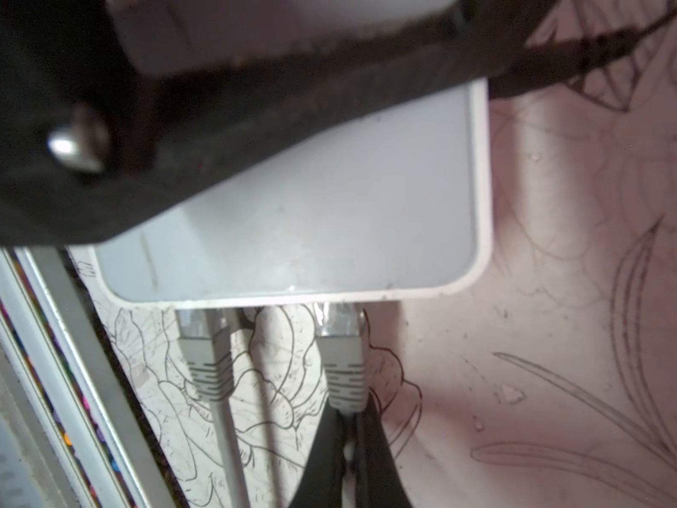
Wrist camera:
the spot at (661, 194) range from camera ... 6 cm.
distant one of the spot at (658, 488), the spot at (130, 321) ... The spot at (130, 321).
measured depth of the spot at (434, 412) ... 9 cm.
